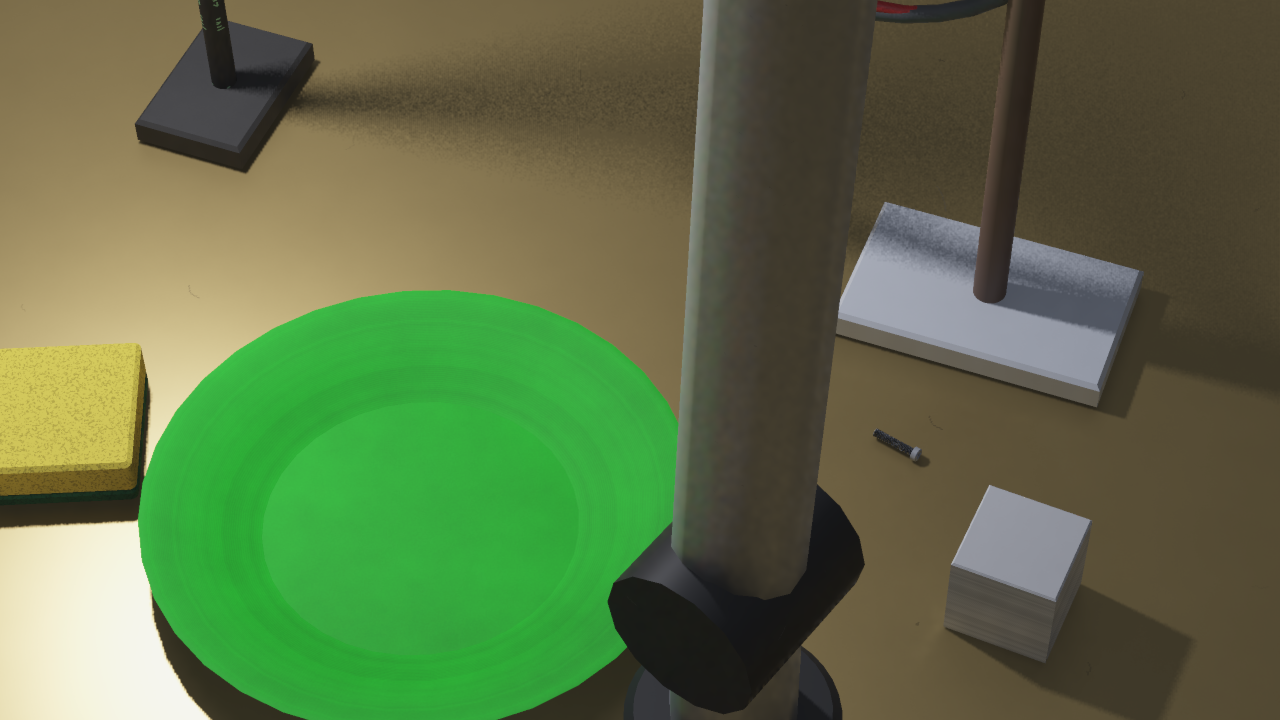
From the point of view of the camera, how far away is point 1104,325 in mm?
1303

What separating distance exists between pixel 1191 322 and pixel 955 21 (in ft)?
0.74

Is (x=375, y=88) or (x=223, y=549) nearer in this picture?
(x=223, y=549)

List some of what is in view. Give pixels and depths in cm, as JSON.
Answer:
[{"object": "bolt", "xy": [898, 444], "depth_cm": 127.2}]

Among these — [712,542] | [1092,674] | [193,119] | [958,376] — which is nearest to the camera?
[712,542]

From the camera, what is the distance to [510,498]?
1.25 m

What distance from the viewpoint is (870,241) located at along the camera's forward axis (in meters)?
1.34

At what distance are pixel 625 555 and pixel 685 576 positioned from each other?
18.3 centimetres

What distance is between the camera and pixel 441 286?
1.34 meters

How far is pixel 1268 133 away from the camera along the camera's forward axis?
1403mm

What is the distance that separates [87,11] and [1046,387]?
1.758ft

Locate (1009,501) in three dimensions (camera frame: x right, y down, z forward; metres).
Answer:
(0.155, 0.060, 1.199)

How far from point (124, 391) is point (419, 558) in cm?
15.6

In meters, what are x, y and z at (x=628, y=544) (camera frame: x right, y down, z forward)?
(-0.005, 0.079, 1.228)

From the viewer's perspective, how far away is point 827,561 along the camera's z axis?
1065 millimetres

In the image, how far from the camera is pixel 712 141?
2.852ft

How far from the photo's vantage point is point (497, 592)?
1.22 m

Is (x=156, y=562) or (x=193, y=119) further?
(x=193, y=119)
